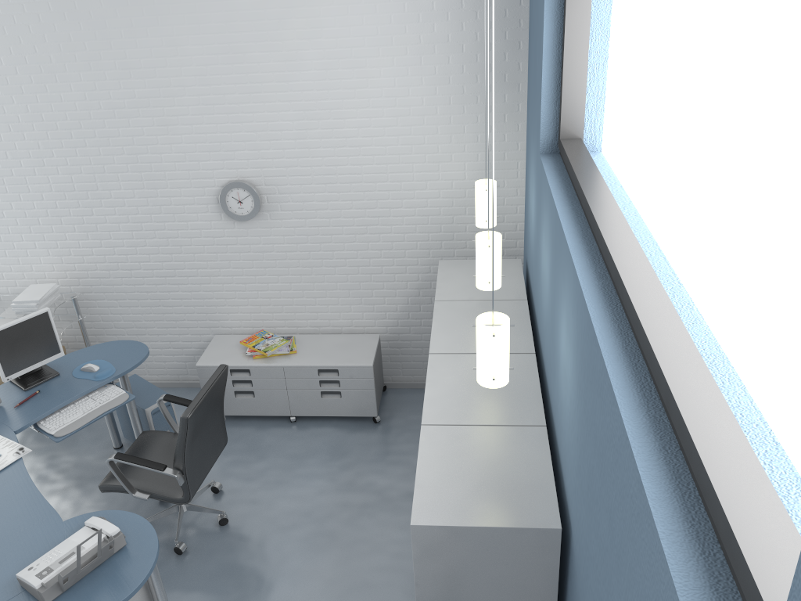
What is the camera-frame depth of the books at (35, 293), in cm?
487.1
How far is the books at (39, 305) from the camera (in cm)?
490.5
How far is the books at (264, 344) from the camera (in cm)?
488.3
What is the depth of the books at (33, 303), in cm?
489.6
